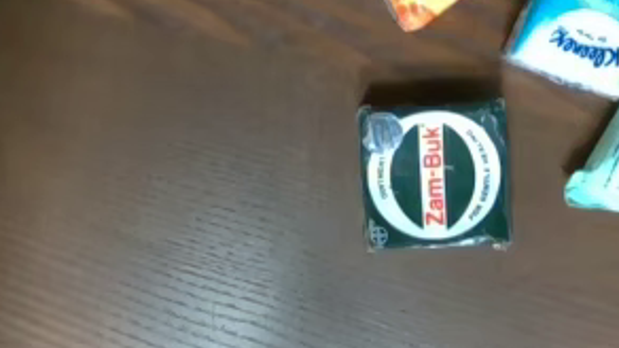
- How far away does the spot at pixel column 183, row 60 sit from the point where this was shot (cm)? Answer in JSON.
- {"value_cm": 32.8}
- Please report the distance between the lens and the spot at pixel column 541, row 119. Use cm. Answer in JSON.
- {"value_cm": 32.0}
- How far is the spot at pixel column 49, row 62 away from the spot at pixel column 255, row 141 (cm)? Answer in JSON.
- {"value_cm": 11.0}
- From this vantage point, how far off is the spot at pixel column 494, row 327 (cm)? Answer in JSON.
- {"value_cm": 33.4}
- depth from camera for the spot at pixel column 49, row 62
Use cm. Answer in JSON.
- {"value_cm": 33.2}
